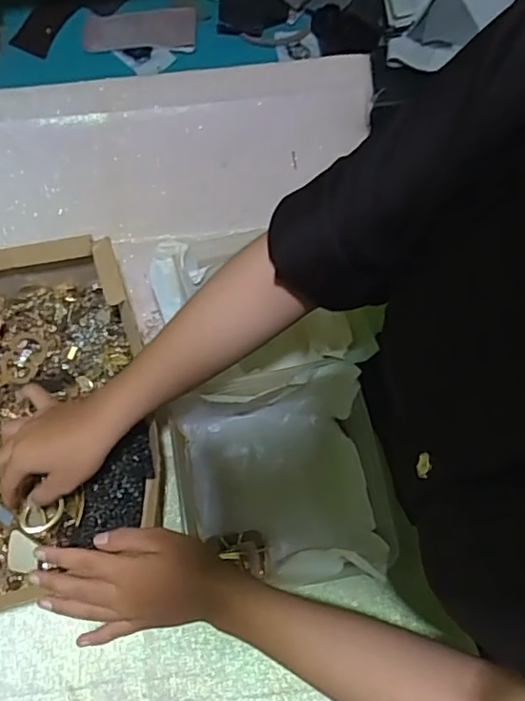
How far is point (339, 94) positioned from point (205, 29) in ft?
1.088

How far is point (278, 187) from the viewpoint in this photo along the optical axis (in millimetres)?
723

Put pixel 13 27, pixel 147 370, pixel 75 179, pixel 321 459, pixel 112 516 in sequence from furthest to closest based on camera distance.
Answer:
pixel 13 27 > pixel 75 179 > pixel 321 459 > pixel 112 516 > pixel 147 370

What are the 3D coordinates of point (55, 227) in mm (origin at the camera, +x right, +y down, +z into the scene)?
(-256, -151, 689)

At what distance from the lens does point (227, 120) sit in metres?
0.741

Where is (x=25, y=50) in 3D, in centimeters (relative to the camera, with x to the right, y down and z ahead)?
(-39.8, -49.9, 94.5)

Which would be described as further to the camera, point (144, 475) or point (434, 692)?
point (144, 475)

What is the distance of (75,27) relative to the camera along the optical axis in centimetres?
95.4

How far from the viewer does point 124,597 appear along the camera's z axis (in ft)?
1.367

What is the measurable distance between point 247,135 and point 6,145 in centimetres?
30.5

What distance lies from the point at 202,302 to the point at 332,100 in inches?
17.07

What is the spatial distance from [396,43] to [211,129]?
1.238ft

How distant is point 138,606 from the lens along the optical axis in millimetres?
421

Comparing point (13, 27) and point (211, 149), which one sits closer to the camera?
point (211, 149)

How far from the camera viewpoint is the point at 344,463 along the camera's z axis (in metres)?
0.590

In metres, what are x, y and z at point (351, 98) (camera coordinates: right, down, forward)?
(0.109, -0.317, 0.752)

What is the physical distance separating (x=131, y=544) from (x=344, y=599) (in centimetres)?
24.5

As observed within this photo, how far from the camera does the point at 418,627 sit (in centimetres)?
56.0

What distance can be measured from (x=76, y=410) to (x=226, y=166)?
1.319 feet

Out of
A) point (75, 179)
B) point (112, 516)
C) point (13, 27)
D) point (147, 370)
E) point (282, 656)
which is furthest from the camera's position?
point (13, 27)

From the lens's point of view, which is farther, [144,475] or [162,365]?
[144,475]

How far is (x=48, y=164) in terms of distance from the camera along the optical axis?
70.7 cm

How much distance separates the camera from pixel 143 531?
436mm
